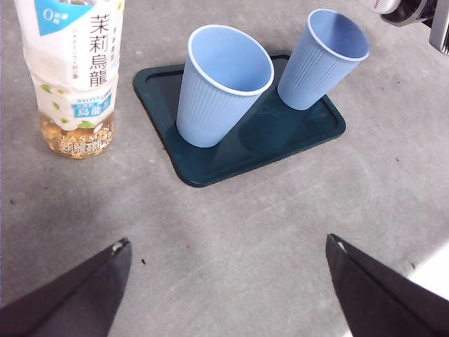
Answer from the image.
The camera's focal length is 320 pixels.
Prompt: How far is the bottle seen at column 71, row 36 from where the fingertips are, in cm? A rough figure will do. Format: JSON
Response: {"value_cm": 16}

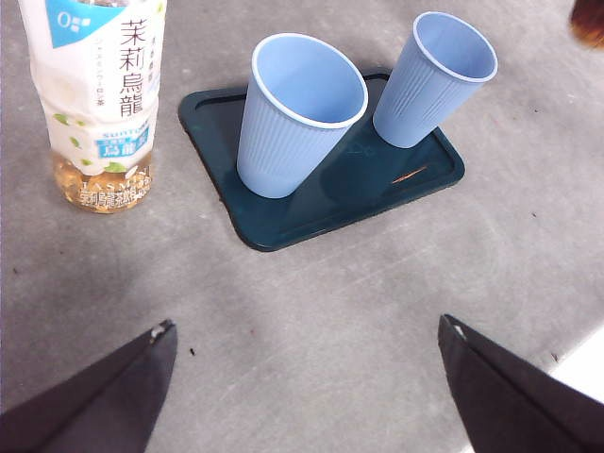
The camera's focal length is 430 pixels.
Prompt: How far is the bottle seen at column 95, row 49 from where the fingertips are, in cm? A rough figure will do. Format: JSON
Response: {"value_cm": 16}

